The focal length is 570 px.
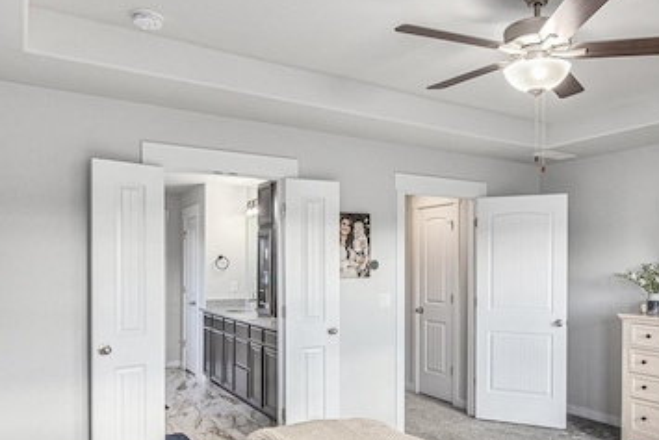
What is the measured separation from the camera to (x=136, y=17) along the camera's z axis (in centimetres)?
311

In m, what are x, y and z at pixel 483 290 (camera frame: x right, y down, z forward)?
(1.40, 0.64, 4.96)

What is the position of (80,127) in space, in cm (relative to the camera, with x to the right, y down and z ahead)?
(-142, -52, 366)

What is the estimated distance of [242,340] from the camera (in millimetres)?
5685

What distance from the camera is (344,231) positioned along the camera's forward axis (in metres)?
4.49

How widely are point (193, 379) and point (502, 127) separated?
4792 mm

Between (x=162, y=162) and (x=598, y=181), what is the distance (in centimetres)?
358

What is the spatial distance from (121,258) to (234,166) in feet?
3.20

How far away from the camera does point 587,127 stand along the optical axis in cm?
442

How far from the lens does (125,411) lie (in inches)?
137

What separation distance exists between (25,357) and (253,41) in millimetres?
2160

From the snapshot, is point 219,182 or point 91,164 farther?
point 219,182

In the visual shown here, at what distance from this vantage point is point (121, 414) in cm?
346

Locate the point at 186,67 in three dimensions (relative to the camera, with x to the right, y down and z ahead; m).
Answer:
(-0.76, -0.82, 3.42)

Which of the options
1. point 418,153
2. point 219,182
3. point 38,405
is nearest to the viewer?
point 38,405

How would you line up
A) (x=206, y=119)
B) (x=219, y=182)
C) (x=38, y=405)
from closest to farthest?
(x=38, y=405)
(x=206, y=119)
(x=219, y=182)

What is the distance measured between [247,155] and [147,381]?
5.32 ft

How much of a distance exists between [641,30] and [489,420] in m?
3.40

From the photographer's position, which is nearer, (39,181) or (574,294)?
(39,181)

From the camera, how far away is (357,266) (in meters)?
4.52

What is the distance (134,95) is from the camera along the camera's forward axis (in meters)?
3.67

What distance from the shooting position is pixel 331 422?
264 centimetres

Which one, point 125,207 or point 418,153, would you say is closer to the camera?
point 125,207
